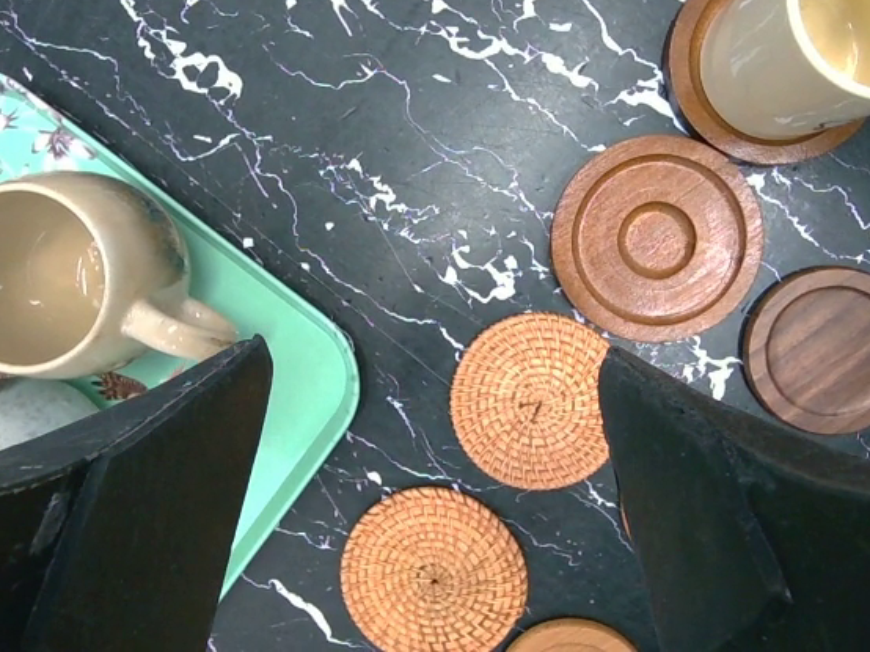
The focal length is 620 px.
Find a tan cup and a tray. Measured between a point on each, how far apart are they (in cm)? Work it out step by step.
Tan cup: pixel (69, 267), depth ≈ 33.6 cm
Tray: pixel (3, 134), depth ≈ 35.8 cm
Offset across the image ≈ 9.5 cm
Depth offset = 35.8 - 33.6 = 2.2 cm
Straight-line distance = sqrt(offset across the image^2 + depth offset^2) = sqrt(9.5^2 + 2.2^2) = 9.8 cm
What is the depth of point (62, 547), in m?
0.069
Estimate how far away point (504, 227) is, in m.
0.340
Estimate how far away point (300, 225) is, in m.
0.350
